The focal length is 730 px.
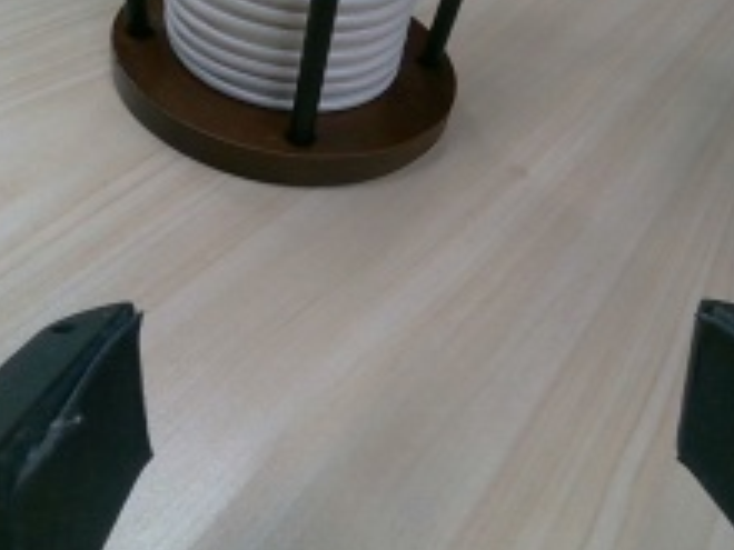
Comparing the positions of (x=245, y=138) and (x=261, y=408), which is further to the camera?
(x=245, y=138)

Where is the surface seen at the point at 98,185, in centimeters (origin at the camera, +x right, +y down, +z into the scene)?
(-6.9, -2.3, 18.6)

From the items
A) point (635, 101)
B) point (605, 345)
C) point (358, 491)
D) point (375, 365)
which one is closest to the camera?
point (358, 491)

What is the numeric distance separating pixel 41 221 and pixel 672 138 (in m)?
0.22

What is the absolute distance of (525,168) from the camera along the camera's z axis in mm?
236

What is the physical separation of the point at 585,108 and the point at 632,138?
0.067 ft

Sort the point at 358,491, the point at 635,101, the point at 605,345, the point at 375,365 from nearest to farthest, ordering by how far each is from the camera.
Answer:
the point at 358,491 < the point at 375,365 < the point at 605,345 < the point at 635,101

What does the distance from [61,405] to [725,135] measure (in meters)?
0.28

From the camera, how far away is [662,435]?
17.4cm

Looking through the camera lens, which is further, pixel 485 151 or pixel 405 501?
pixel 485 151

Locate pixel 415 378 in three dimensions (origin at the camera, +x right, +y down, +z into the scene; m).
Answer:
(0.011, 0.024, 0.168)

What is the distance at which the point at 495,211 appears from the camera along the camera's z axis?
8.54 inches

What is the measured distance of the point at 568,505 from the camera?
0.508ft

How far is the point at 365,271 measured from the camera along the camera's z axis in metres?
0.19

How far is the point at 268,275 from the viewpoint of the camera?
0.587ft

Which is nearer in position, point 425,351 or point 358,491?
point 358,491

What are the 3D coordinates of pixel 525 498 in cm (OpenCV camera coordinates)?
(3.4, 4.8, 15.4)

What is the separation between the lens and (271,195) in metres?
0.20

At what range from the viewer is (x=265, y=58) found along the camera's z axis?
0.634 ft

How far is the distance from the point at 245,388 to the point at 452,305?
6.0cm

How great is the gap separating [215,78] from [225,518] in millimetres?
122

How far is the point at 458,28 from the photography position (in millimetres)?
290

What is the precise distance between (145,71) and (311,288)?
83 mm
